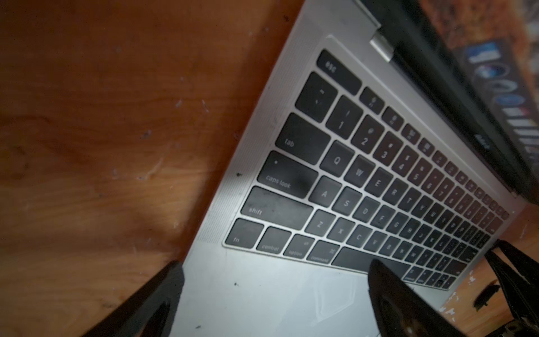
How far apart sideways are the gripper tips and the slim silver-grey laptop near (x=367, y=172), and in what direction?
right by 2.3 in

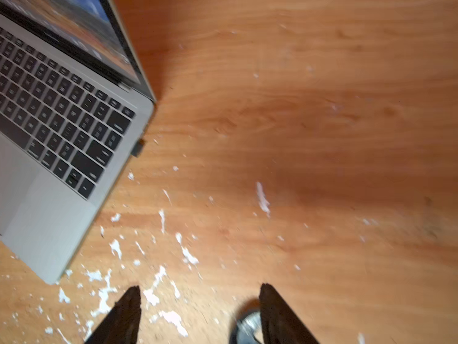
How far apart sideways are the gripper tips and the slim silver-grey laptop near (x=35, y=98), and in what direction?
left by 7.8 in

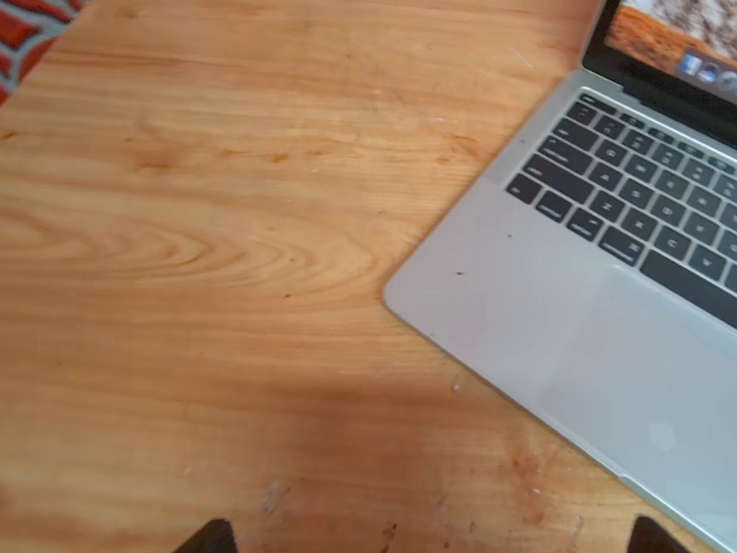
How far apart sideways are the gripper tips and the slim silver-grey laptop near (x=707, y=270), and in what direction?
right by 5.7 in

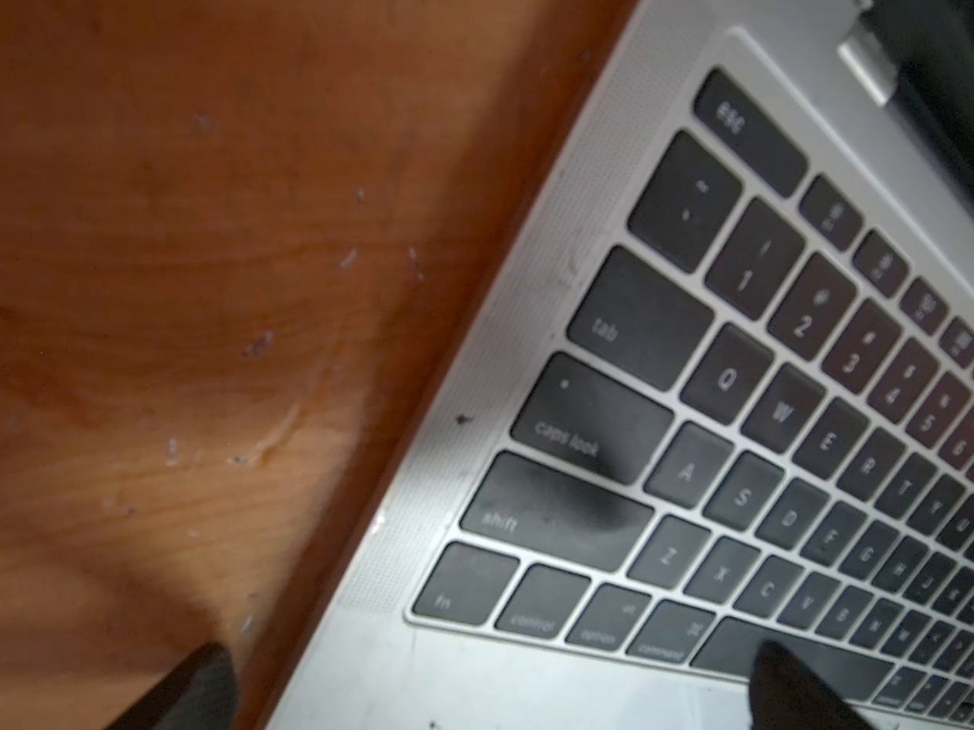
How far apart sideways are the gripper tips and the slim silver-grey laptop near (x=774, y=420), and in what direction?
right by 2.5 in

